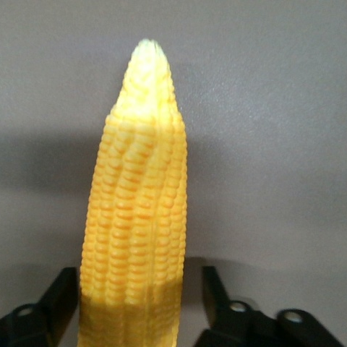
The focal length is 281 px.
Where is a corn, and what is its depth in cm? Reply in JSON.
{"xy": [135, 202], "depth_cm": 11.4}
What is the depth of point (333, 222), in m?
0.152
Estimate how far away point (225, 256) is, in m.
0.156
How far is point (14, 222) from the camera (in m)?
0.156
